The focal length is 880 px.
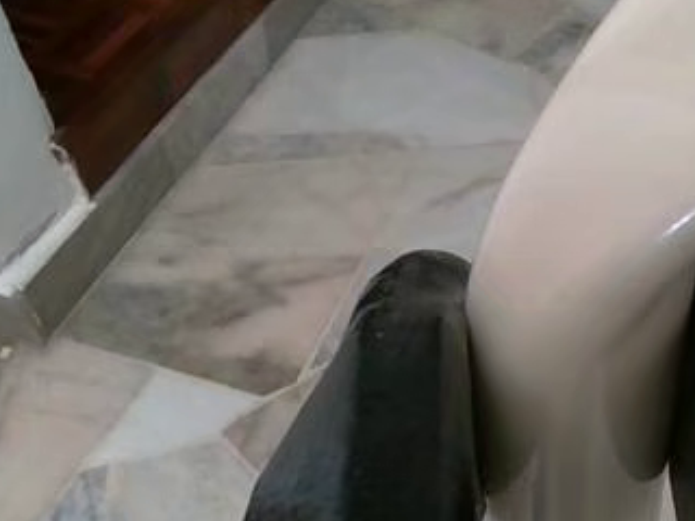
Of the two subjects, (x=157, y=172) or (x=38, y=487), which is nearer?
(x=38, y=487)

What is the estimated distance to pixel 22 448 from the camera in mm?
929

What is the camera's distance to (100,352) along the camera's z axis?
3.280ft

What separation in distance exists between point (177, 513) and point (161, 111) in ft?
1.632

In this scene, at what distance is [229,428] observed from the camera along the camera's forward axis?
0.919 meters

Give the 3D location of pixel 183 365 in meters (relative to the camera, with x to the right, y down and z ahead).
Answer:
(-0.176, 0.115, 0.977)

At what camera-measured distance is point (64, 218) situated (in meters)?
1.011

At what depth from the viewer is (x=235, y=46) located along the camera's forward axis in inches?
48.44

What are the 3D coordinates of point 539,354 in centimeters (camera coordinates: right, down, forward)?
(1.6, 0.8, 6.9)

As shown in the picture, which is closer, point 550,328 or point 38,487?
point 550,328

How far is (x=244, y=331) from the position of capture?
1.000 meters

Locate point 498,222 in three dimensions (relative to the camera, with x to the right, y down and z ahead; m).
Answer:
(0.013, -0.003, 0.076)

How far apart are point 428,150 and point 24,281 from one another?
0.526 metres

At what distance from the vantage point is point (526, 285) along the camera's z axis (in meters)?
0.068

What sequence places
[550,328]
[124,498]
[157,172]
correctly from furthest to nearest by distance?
[157,172] → [124,498] → [550,328]

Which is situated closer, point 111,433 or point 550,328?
point 550,328

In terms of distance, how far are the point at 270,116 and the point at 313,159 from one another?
0.377 ft

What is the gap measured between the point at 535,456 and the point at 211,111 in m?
1.172

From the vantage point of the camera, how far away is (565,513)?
0.284ft

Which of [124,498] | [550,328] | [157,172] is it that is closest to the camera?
[550,328]

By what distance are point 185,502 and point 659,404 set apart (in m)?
0.848

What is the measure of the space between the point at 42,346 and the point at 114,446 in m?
0.168

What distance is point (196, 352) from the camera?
3.235ft
